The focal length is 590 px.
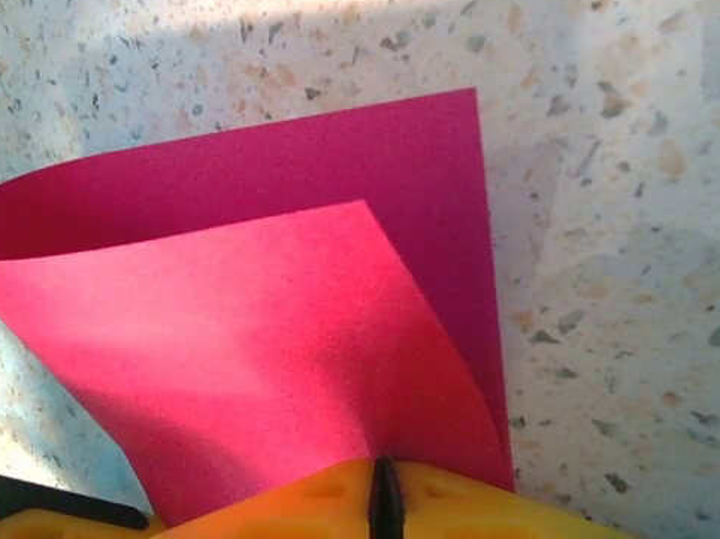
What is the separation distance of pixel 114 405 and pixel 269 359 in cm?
4.4

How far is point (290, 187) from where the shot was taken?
3.19 inches

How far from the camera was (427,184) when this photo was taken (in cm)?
7.1

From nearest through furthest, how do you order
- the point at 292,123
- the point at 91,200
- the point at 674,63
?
the point at 674,63 → the point at 292,123 → the point at 91,200

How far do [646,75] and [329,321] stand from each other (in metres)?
0.050

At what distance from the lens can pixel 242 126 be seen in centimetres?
9.1

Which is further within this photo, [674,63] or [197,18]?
[197,18]

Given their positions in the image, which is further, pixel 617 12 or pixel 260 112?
pixel 260 112

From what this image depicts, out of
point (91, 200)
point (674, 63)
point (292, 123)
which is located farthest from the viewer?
point (91, 200)

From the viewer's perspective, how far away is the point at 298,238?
7.9 cm

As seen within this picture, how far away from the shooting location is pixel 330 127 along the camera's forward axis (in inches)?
3.08

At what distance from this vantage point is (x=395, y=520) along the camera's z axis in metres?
0.070

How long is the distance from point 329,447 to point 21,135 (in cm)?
10.1

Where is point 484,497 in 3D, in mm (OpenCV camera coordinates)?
(16, 29, 74)

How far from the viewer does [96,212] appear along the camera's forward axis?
10.3 cm

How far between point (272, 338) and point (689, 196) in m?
0.059

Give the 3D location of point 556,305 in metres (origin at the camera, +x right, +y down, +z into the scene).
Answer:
(0.023, 0.004, 0.069)

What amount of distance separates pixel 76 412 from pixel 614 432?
13.9cm

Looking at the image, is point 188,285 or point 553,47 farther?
point 188,285

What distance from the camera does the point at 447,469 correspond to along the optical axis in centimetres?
8.4

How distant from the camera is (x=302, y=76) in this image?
0.082m

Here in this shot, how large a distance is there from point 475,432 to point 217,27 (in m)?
0.070

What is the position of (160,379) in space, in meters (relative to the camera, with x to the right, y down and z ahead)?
(-0.036, 0.020, 0.105)
